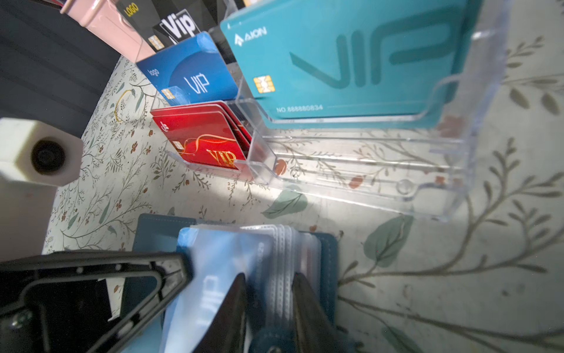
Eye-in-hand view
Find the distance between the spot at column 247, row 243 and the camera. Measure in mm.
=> I'd say 104 millimetres.
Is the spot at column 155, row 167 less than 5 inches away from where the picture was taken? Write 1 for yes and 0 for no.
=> 0
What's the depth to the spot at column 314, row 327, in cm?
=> 6.2 centimetres from the camera.
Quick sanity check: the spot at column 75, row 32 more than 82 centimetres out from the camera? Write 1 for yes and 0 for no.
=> 0
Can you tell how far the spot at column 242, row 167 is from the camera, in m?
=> 0.132 metres or so.
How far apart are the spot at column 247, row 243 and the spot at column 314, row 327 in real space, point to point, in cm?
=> They're about 5.1 centimetres apart.
